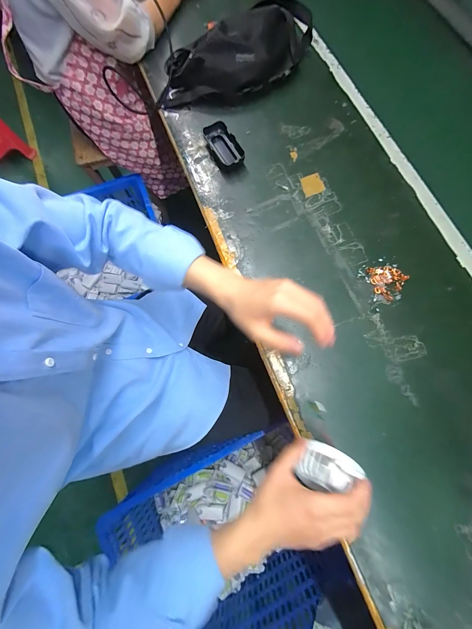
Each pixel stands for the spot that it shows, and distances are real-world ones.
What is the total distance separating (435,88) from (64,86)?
3.461ft

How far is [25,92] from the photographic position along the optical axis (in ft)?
4.29

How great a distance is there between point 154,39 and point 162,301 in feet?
1.98

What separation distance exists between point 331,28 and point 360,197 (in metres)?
0.84

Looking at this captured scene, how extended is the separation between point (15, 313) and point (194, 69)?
615 mm

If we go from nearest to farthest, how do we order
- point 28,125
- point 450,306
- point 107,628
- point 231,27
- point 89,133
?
point 107,628 < point 450,306 < point 231,27 < point 89,133 < point 28,125

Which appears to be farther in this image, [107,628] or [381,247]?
[381,247]

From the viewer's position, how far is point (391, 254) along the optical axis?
0.48 meters

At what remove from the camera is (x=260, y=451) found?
985 millimetres

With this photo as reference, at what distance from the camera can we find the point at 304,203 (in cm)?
52.2

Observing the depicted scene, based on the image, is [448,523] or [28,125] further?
[28,125]

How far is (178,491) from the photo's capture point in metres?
0.92

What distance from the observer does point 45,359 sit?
0.29 m

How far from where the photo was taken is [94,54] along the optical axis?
0.59 metres

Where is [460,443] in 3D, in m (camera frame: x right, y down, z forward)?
(0.348, 0.200, 0.400)

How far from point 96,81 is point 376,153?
2.238ft

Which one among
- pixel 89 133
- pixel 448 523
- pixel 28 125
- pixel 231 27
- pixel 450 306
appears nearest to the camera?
pixel 448 523

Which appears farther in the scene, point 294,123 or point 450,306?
point 294,123

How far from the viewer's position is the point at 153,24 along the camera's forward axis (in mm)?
577

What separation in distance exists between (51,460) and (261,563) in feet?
3.06

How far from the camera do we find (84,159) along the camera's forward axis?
80.0 centimetres

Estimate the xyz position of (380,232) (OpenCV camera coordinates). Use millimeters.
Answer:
(275, -156, 492)

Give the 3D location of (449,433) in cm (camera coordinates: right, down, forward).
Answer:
(33.5, 18.7, 40.5)
